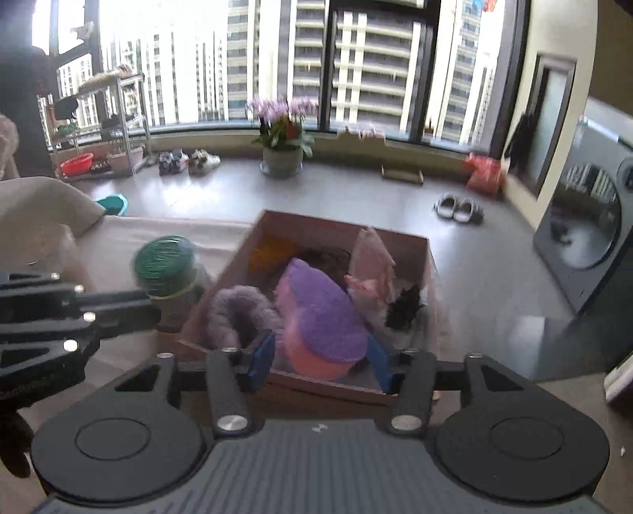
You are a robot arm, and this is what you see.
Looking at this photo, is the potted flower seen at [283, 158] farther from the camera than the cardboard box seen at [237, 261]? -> Yep.
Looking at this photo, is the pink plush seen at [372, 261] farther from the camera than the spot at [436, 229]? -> Nope.
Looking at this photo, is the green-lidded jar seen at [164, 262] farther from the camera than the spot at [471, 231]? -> Nope.
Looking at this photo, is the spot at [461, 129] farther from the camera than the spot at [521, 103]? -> Yep.
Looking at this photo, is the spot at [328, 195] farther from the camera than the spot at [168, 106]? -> Nope.
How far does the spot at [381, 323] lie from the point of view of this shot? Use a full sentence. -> The image puts the spot at [381, 323] at a depth of 1ft.
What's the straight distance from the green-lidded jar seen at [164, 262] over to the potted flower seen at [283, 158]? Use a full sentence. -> The 3D distance between the green-lidded jar seen at [164, 262] and the potted flower seen at [283, 158] comes to 6ft.
